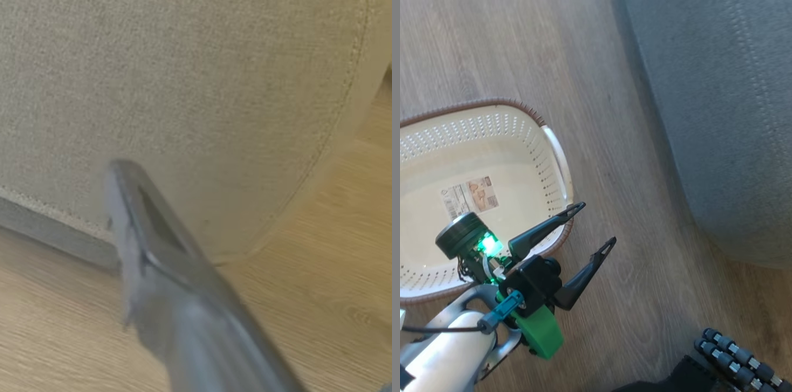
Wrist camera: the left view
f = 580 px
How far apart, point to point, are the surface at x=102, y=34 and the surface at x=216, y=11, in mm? It's about 57 mm.
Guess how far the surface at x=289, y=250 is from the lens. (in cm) Roughly 63.5 cm.
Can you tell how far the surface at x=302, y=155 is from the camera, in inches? The camera is 14.2 in from the surface at x=302, y=155.
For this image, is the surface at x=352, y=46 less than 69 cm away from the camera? yes
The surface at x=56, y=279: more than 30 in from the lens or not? no
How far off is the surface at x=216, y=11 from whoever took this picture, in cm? I'd say 28.7 cm.
